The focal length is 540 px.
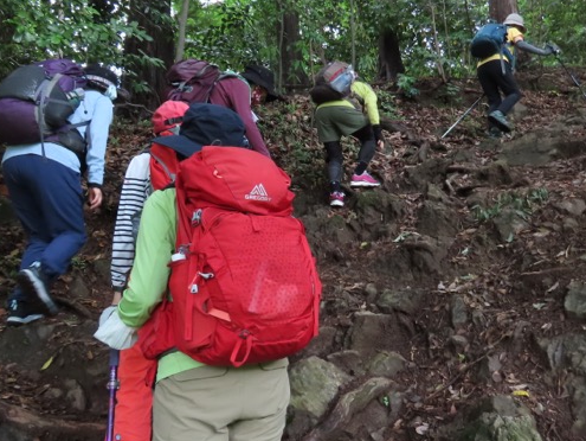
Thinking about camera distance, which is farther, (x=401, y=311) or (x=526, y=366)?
(x=401, y=311)

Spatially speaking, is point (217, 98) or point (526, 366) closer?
point (526, 366)

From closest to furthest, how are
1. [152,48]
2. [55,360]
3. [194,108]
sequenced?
[194,108] → [55,360] → [152,48]

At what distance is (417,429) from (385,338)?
942 millimetres

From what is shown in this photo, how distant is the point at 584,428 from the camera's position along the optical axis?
117 inches

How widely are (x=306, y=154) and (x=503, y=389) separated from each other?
188 inches

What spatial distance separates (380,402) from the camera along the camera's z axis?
367 cm

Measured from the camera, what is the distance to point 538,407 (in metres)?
3.13

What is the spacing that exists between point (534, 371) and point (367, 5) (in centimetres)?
949

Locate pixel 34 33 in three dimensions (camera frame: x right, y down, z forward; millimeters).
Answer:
(-2299, -1672, 4934)

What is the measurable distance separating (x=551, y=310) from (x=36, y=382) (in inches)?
147

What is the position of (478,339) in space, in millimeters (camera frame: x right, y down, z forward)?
(1354, 863, 3836)

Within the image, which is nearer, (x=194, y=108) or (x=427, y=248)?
(x=194, y=108)

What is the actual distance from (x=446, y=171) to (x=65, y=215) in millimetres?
4614

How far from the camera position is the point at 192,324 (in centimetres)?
215

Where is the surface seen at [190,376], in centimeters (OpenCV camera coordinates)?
(-42, 64, 224)

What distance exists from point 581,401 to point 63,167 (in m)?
3.75

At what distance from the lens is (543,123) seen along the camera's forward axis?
8.66m

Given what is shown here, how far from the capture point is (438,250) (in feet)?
16.7

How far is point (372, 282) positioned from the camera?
199 inches

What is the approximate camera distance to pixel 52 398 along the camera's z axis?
3858 mm

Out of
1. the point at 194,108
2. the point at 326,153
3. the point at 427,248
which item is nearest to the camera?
the point at 194,108

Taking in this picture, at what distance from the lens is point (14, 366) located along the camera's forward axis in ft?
13.5
